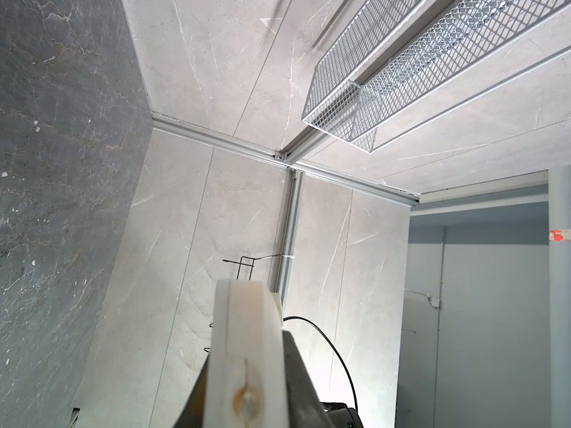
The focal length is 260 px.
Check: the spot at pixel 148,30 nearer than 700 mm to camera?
Yes.
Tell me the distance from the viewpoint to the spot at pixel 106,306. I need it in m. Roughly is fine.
0.66 m.
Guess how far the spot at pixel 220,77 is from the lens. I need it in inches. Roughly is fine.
20 in.
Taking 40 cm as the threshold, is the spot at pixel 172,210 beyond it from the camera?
Yes.
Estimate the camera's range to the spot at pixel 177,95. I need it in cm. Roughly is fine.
60 cm.
